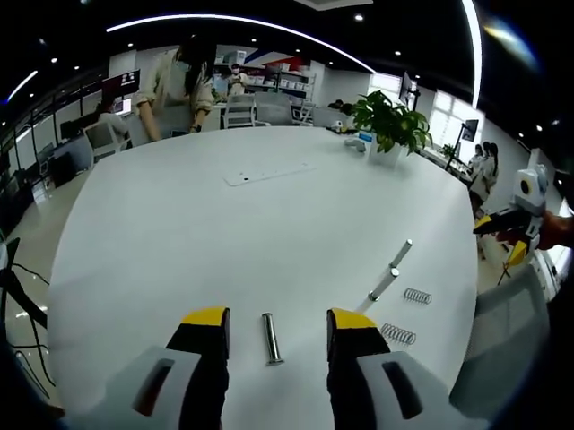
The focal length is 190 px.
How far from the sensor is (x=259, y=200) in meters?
0.381

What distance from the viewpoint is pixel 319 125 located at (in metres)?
1.308

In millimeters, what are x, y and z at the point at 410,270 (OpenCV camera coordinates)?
(226, 84, 272)

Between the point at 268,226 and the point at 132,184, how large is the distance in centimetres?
39.5

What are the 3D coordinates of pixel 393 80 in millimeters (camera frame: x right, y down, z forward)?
(3467, -4486, 3854)

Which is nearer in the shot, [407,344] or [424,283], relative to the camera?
[407,344]

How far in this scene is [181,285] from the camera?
209mm

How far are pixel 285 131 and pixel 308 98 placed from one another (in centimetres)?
611.4

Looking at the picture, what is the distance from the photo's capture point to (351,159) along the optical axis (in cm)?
71.5

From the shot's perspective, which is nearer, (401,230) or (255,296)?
(255,296)

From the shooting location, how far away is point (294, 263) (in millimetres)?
265

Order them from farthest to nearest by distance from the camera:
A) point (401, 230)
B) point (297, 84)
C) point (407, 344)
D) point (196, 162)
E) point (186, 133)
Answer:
point (297, 84), point (186, 133), point (196, 162), point (401, 230), point (407, 344)

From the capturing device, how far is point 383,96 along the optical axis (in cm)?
61.8

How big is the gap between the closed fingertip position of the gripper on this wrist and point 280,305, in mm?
103

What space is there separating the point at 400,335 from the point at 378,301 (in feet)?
0.203

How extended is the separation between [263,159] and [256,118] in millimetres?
1654

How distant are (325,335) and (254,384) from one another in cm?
9.6

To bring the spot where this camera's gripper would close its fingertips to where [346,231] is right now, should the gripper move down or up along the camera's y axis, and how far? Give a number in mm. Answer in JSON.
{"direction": "up", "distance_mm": 44}

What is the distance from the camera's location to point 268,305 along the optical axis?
209mm

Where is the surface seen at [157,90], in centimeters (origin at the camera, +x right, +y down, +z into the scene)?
(-69.7, -74.7, 68.3)

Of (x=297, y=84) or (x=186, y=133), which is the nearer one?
(x=186, y=133)

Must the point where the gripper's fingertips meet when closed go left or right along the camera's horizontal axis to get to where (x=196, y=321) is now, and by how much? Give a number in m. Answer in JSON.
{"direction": "left", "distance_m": 0.047}

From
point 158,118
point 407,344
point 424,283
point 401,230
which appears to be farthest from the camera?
point 158,118

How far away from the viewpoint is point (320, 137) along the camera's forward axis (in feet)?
3.188

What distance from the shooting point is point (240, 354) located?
157mm

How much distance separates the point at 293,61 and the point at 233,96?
13.779 feet

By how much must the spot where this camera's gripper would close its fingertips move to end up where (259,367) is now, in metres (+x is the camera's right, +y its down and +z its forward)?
(-0.026, 0.086, 0.033)
